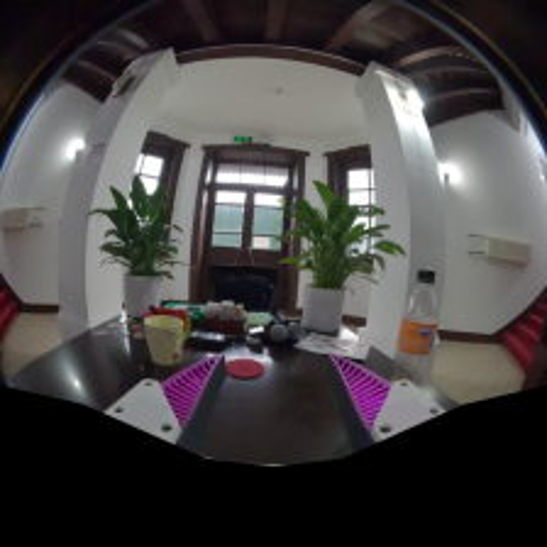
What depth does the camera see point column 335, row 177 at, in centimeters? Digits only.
346.8
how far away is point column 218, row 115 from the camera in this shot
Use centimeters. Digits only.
269.6
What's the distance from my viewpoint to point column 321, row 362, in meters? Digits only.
0.489
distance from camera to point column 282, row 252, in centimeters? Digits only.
388.9
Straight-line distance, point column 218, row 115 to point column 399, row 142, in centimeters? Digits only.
293.4
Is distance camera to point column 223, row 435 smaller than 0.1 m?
No
